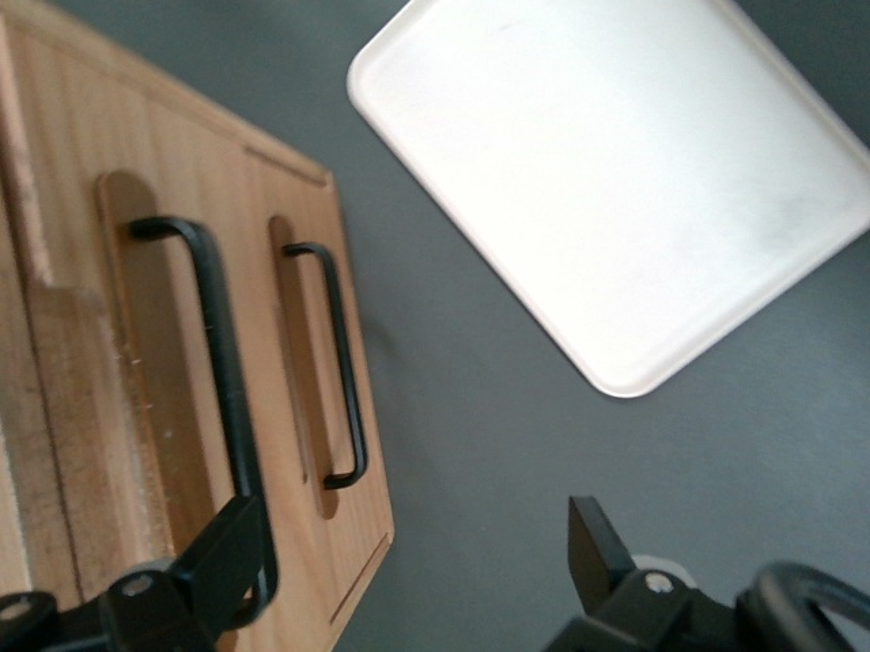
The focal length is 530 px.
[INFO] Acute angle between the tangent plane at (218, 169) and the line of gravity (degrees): 2
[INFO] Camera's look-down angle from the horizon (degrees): 78
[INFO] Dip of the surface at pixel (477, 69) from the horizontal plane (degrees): 0
